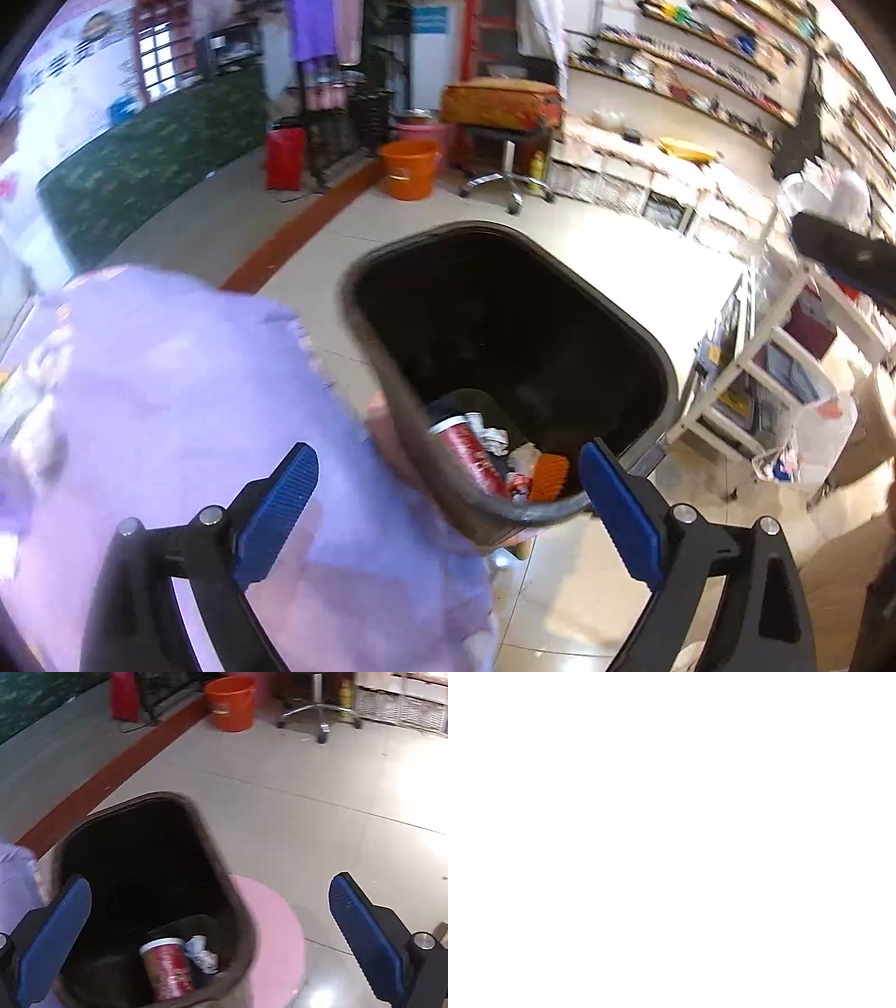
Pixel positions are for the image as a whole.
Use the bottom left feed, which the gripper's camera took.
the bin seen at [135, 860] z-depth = 470 mm
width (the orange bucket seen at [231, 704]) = 285 mm
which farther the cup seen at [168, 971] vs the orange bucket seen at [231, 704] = The orange bucket
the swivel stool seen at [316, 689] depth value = 1603 mm
